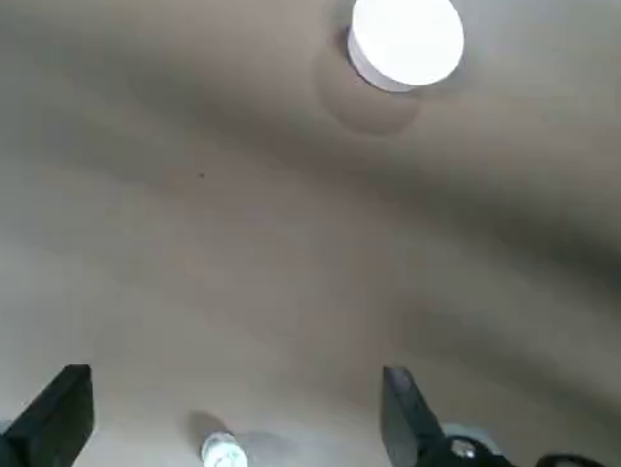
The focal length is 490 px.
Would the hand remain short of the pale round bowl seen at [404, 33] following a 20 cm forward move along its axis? Yes.
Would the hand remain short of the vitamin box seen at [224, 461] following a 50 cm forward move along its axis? No.
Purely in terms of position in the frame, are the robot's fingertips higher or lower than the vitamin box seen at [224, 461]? Higher.
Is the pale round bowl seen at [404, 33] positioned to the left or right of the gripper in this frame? right
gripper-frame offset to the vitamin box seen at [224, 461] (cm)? left by 2.8, down by 16.7, forward by 20.2
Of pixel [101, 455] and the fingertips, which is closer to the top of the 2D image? The fingertips.
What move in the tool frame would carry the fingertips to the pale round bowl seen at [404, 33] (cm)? right by 14.0, up by 18.7, forward by 36.2
